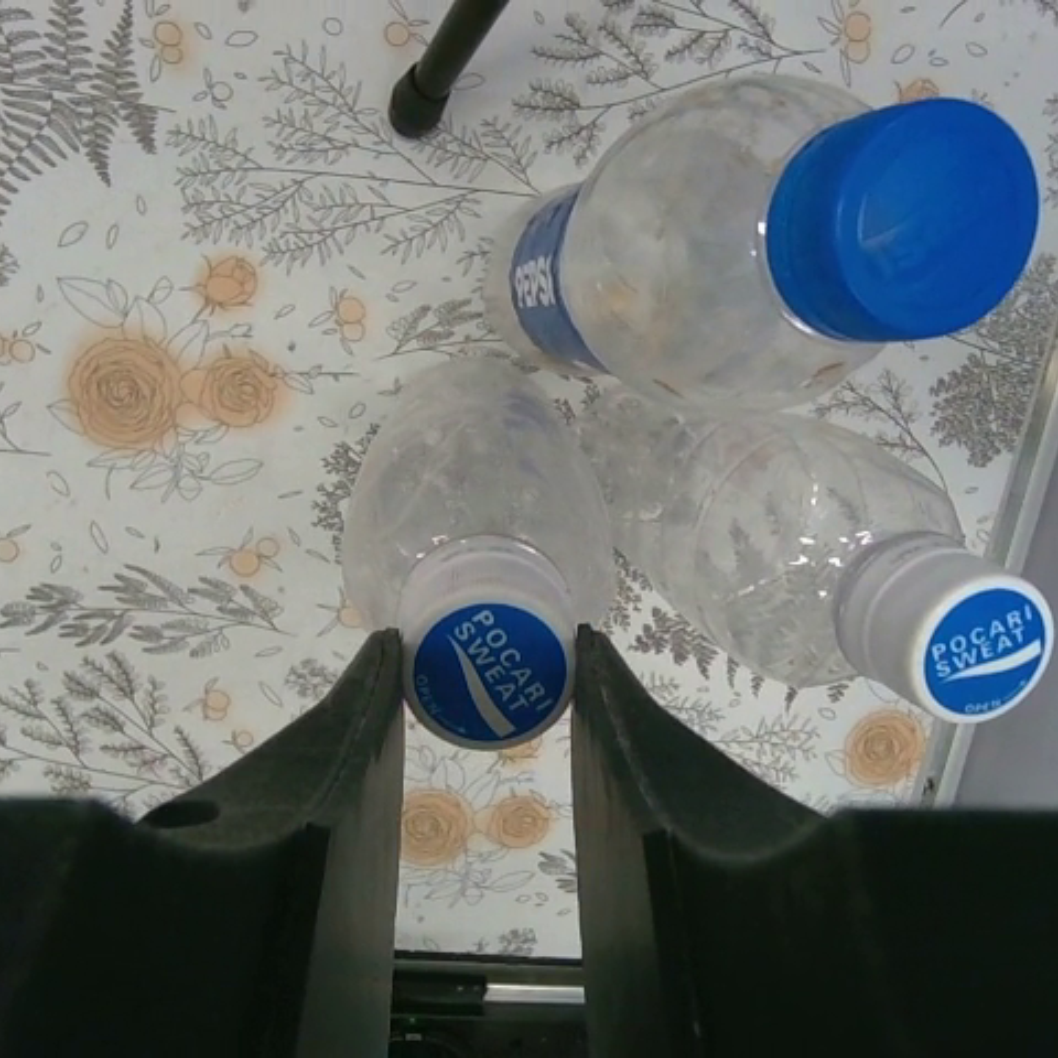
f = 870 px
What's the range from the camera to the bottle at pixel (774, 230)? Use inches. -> 5 inches.
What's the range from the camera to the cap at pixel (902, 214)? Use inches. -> 4 inches.
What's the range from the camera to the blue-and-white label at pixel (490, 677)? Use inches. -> 5 inches.
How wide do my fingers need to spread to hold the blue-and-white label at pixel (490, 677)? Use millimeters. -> 24 millimeters.
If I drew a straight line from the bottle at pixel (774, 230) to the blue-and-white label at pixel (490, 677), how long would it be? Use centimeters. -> 8 centimeters.
